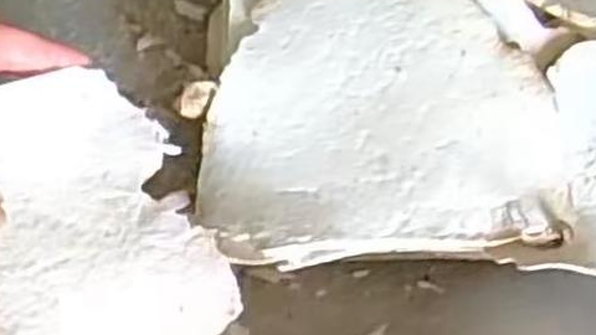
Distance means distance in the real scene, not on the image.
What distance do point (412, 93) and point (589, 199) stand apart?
0.289ft

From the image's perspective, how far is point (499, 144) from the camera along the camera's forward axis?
379 millimetres

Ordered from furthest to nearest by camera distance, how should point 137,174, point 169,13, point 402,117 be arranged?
point 169,13 → point 402,117 → point 137,174

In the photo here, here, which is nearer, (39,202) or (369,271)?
(39,202)

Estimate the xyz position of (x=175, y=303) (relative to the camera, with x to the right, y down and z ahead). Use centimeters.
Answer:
(-4.2, 4.6, 31.0)

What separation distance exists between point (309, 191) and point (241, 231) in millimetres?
31

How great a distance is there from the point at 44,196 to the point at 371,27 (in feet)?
0.524

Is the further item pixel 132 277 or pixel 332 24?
pixel 332 24

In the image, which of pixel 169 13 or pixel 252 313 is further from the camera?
pixel 169 13

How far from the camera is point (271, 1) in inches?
15.55

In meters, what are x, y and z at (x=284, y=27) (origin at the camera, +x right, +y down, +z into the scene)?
(-0.006, -0.060, 0.391)

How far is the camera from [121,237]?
31.5 cm

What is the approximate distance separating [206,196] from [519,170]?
0.425 ft

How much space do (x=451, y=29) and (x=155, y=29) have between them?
142 millimetres

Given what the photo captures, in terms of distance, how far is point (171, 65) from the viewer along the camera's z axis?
42.8cm

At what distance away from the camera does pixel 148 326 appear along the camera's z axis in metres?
0.302

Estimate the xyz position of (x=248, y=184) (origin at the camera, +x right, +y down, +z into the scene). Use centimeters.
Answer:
(-2.0, 0.7, 36.8)

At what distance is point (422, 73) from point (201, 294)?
5.53 inches

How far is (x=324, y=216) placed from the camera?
1.168 feet

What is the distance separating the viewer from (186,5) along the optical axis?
44.3 centimetres

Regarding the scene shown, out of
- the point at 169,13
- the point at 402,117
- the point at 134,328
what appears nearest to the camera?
the point at 134,328

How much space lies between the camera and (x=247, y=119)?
37.8cm

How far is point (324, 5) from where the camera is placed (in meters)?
0.395
